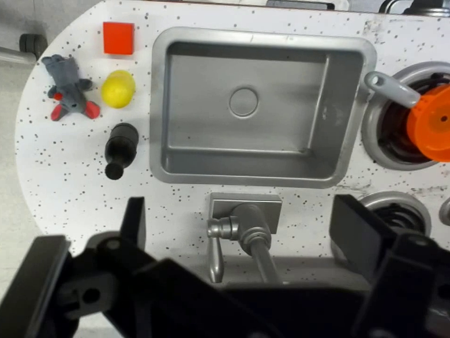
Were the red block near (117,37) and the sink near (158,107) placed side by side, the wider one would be the sink.
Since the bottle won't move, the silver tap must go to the left in the image to meet it.
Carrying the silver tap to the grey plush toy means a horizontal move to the left in the frame.
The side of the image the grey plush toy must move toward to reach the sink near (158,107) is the right.
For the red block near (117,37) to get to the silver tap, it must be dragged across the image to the right.
